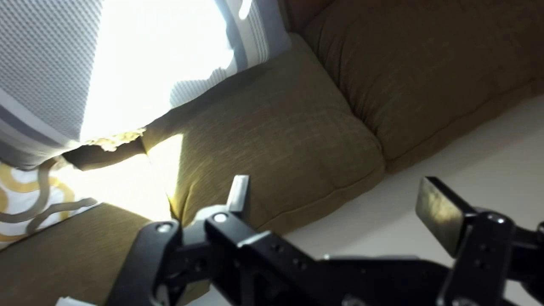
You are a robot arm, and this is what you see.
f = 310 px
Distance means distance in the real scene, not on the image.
Query: Between the spot at pixel 49,205 and the spot at pixel 471,145, what's the distance? Round it.
Result: 110cm
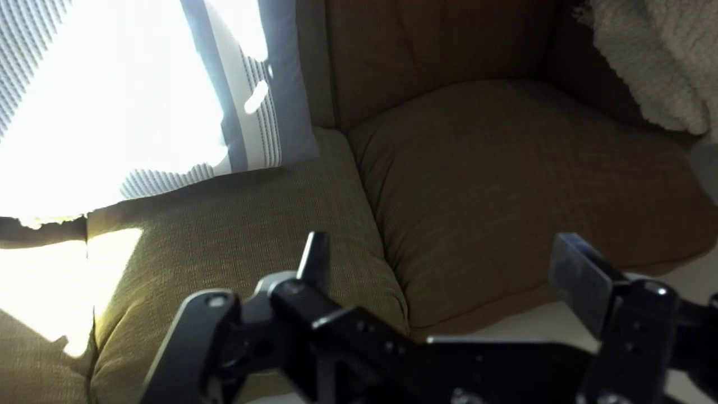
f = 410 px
Query: Between the spot at pixel 336,202 and the spot at pixel 149,278, what's the distance? Round it.
Result: 34cm
